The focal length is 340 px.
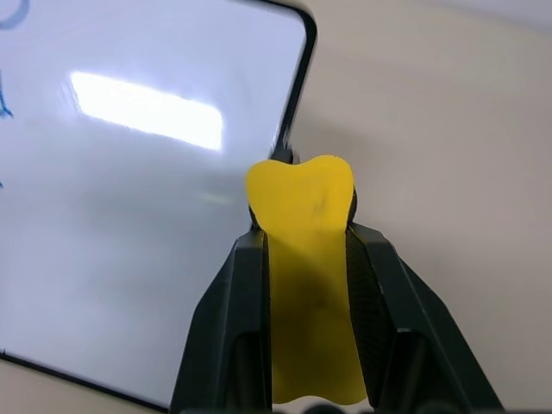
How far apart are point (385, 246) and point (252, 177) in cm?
4.2

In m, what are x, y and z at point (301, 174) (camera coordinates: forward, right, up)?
(0.098, 0.008, 0.010)

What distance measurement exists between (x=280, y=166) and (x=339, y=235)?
2.6 centimetres

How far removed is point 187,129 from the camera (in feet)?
0.51

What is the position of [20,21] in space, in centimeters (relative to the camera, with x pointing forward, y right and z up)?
(15.5, -11.7, 8.7)

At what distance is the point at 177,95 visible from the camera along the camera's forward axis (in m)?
0.15

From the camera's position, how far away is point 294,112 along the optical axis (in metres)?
0.15

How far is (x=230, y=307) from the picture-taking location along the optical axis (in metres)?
0.07

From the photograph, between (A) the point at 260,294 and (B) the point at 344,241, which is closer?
(A) the point at 260,294

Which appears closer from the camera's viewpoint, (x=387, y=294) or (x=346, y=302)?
(x=387, y=294)

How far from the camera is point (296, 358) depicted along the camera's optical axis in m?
0.09

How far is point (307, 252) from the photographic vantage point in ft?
0.31

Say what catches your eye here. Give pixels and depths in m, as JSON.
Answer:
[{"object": "yellow eraser", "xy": [305, 276], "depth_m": 0.094}]

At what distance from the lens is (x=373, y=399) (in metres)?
0.07

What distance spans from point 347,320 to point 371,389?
2.3 cm

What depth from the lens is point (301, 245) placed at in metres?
0.09

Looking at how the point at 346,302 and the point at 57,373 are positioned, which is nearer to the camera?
the point at 346,302
